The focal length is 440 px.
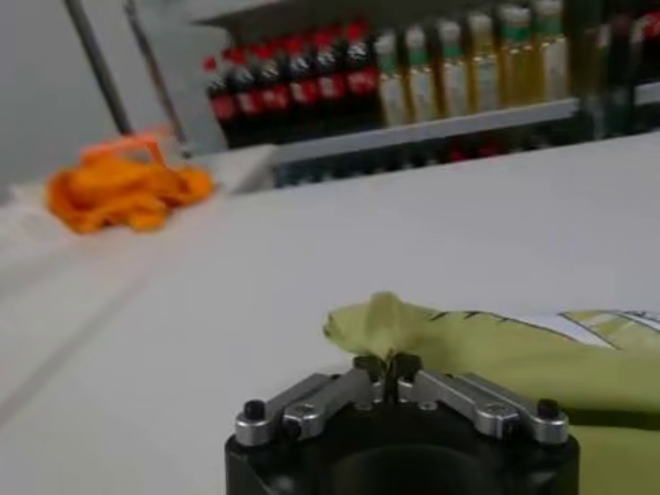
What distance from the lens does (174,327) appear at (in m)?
0.39

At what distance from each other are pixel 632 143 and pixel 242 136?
2.919 feet

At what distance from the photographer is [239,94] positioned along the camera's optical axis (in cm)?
109.5

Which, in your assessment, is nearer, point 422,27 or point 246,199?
point 246,199

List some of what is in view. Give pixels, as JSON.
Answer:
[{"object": "T-shirt", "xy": [575, 363]}]

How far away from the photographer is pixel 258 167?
818 millimetres

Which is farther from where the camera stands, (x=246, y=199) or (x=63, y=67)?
(x=63, y=67)

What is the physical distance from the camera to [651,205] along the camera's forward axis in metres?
0.38

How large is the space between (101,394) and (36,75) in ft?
5.79

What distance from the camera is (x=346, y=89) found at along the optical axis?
3.428 feet

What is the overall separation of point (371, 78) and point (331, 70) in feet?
0.31

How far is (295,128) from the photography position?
1.12 meters

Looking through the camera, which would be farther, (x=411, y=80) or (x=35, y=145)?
(x=35, y=145)

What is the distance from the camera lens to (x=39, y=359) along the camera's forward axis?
1.292 ft

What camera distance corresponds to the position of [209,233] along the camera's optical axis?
0.55 meters

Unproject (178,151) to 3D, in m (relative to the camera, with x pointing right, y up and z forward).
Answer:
(-0.269, 0.171, 0.809)

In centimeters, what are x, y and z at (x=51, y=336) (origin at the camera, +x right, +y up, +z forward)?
(-25.7, -8.3, 42.6)

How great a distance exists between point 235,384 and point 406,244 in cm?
20.2
